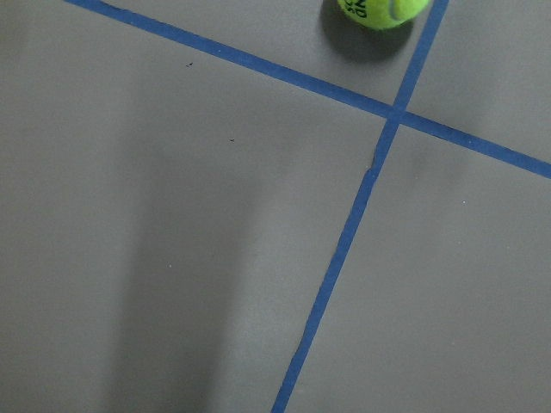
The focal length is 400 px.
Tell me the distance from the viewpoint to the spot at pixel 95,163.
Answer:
31.3 cm
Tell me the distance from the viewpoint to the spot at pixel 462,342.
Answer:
31.3 cm
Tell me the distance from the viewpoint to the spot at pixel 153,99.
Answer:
30.6 cm
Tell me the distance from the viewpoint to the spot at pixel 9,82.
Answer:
31.0 cm
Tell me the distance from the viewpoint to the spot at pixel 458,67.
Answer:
29.1 cm
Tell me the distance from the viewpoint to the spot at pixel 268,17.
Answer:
29.5 cm
